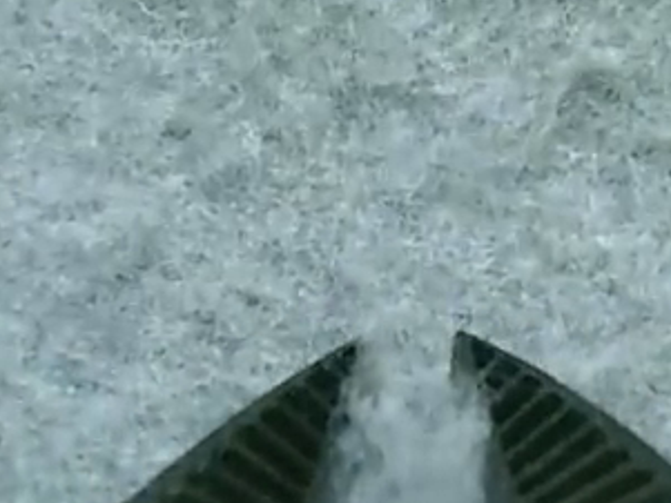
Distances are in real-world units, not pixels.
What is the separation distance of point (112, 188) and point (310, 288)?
3.1cm

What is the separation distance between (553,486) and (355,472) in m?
0.04

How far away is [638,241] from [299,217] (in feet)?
0.15

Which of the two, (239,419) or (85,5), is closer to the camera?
(239,419)

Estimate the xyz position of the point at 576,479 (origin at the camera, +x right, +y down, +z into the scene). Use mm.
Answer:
(24, 23, 102)

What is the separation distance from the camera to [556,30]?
13.3 cm

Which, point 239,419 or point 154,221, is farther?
point 154,221

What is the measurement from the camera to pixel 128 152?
0.463 ft

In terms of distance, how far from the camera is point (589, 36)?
13.2 centimetres

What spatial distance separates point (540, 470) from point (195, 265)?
5.7 cm

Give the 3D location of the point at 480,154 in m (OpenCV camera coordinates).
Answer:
(0.019, -0.013, 0.134)

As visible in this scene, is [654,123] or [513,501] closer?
[513,501]

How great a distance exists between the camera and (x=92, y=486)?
0.14 m

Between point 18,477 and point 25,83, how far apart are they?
5.3 centimetres

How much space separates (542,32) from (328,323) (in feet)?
0.16

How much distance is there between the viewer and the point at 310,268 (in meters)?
0.14

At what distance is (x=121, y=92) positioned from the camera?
0.464 feet

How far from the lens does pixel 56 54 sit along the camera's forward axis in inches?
5.62

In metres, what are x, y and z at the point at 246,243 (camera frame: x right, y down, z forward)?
(-0.012, -0.001, 0.139)

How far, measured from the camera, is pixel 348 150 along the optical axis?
0.449ft

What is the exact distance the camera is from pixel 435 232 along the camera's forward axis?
0.14m
